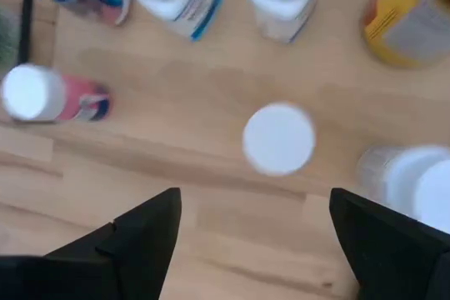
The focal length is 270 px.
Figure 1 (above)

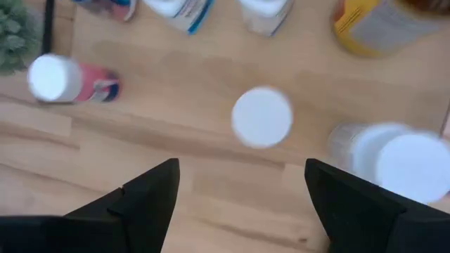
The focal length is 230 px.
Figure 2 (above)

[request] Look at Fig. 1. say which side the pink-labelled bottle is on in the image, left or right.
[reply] left
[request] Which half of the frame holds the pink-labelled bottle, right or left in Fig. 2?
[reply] left
